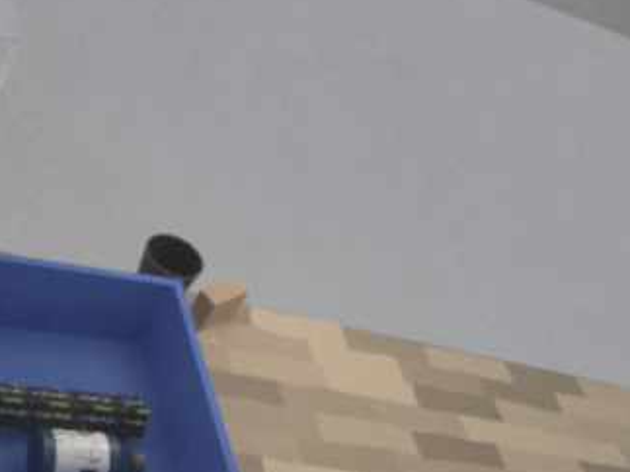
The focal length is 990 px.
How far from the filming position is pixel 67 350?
126.7 centimetres

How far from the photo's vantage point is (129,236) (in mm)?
2905

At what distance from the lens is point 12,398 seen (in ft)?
3.596

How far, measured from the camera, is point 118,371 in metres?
1.284

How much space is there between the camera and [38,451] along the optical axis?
42.04 inches

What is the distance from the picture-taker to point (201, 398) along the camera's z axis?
3.848 feet

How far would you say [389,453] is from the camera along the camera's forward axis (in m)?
1.439
